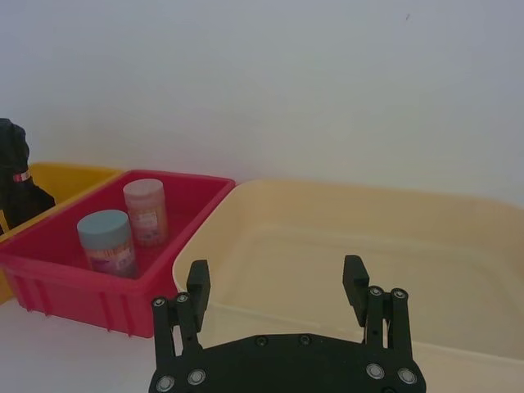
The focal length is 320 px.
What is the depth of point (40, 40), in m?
0.47
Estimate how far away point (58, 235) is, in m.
0.37
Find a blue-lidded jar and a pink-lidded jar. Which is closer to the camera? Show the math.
Blue-lidded jar: at (104, 231), depth ≈ 31.5 cm
Pink-lidded jar: at (144, 196), depth ≈ 39.7 cm
Depths: 31.5 < 39.7
Answer: blue-lidded jar
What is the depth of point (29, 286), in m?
0.31
